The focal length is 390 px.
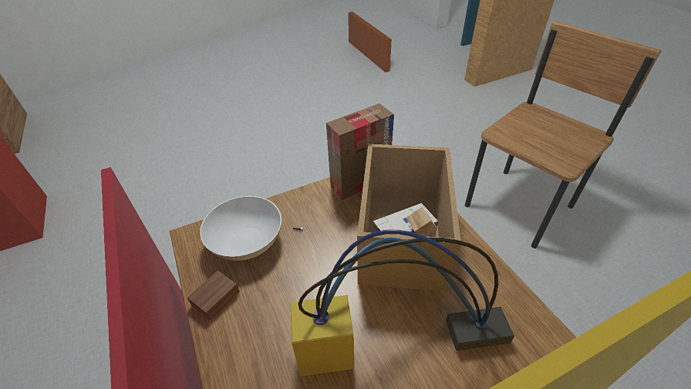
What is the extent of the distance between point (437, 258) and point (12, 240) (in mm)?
2169

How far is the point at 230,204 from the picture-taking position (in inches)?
39.86

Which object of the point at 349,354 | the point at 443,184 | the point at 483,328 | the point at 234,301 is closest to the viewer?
the point at 349,354

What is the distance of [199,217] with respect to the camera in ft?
6.858

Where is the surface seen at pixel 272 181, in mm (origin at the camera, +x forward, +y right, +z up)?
(2277, -422, 74)

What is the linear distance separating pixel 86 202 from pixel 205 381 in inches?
74.35

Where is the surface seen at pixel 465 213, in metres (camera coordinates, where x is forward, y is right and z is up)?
(2.061, 0.628, -0.099)

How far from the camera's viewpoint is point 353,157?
3.304 ft

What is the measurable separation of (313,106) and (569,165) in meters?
1.762

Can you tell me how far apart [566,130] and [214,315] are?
168.5 cm

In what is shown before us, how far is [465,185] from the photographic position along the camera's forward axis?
7.259ft

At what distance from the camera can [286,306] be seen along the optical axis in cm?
85.8

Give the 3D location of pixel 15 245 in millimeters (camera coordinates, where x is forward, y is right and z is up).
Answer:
(1969, -1653, -253)

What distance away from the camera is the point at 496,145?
1746mm

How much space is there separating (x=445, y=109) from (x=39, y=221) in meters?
2.511

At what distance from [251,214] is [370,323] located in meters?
0.421

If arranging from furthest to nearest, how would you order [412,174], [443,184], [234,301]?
[412,174] > [443,184] > [234,301]

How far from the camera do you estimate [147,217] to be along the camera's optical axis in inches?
82.67

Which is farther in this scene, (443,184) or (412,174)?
(412,174)

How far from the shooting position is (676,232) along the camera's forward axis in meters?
1.933

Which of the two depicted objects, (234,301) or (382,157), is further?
(382,157)

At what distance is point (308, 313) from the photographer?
2.151ft

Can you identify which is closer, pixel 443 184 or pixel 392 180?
pixel 443 184
